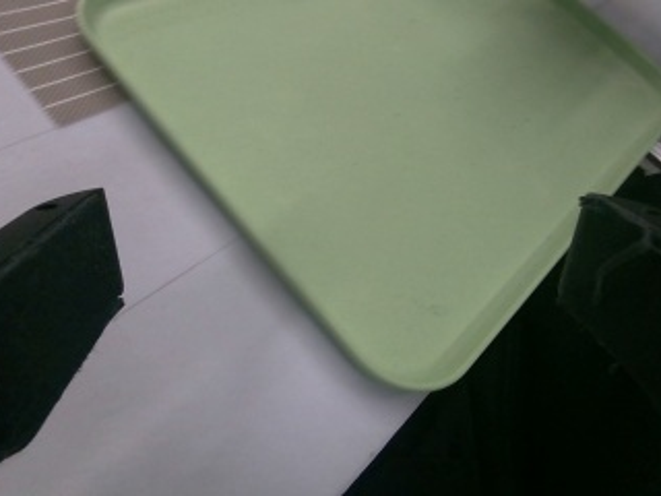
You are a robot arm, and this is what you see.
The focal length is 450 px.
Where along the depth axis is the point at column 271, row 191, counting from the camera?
21.7 cm
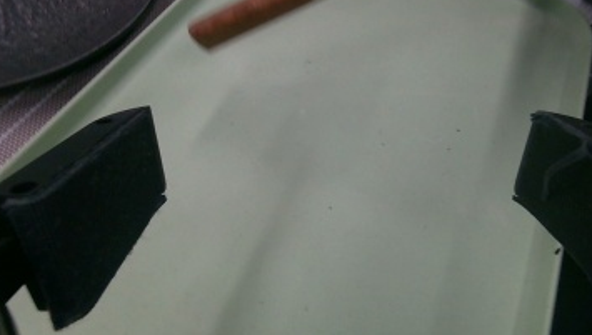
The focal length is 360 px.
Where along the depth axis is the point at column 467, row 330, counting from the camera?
17.8 cm
